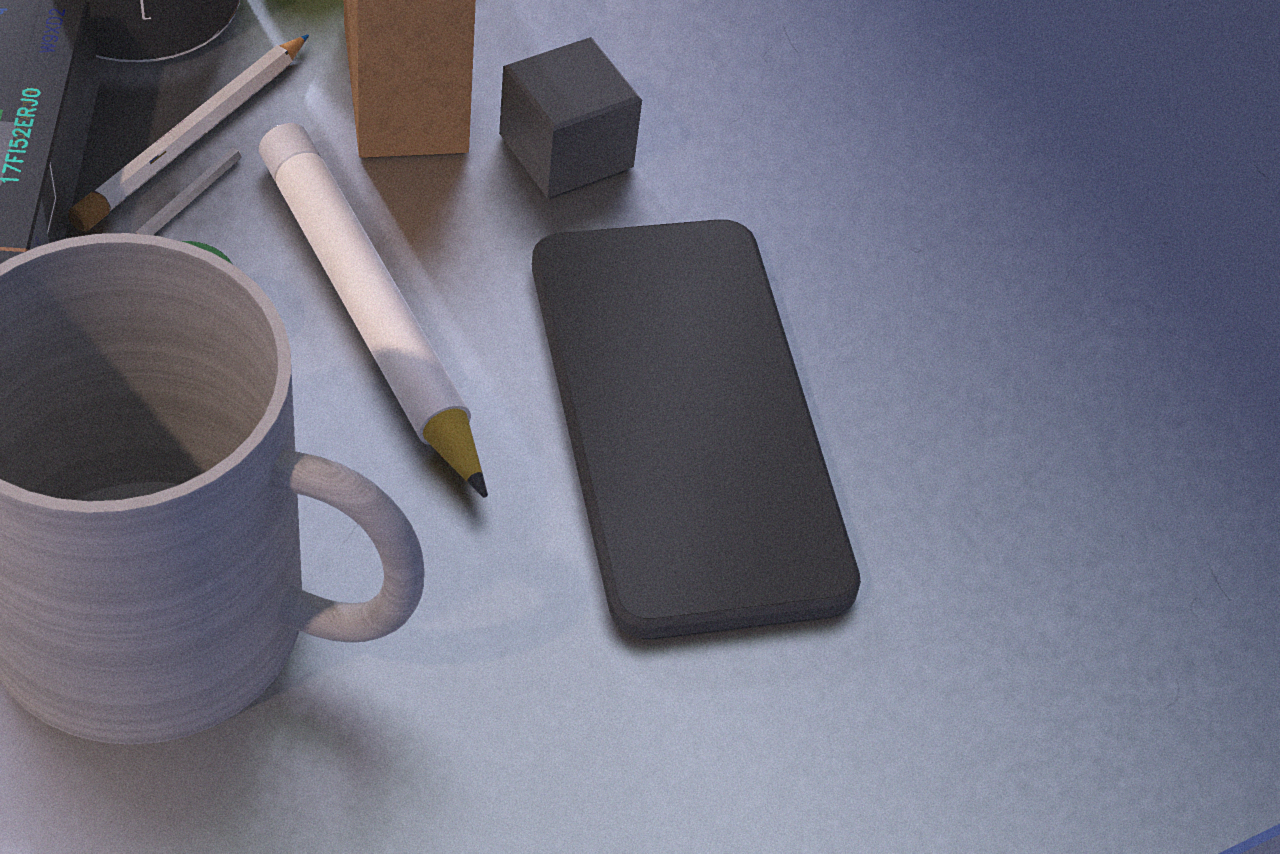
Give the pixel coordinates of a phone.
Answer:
(690, 430)

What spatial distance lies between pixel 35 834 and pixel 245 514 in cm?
10.4

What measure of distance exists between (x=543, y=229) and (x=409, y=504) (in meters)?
0.113

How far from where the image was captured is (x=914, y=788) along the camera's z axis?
0.579 metres

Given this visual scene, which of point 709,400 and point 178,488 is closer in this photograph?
point 178,488

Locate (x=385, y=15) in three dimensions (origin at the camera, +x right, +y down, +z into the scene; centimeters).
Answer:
(-7.5, -12.1, 65.5)

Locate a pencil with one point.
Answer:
[182, 136]

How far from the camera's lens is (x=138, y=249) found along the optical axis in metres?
0.538

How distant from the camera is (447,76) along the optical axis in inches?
26.70

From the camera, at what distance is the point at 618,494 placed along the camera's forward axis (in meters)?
0.618

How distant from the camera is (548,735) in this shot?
0.578 metres

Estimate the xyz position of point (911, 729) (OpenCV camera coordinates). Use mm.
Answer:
(72, 80, 590)

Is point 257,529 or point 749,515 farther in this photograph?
point 749,515

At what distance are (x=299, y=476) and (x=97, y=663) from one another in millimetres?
72

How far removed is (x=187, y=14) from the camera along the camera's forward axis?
70.5 centimetres

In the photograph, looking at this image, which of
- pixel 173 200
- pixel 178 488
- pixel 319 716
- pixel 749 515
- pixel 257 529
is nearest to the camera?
pixel 178 488

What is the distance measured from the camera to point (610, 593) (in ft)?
1.966

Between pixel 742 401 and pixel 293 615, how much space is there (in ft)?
0.501

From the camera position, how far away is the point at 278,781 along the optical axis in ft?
1.847
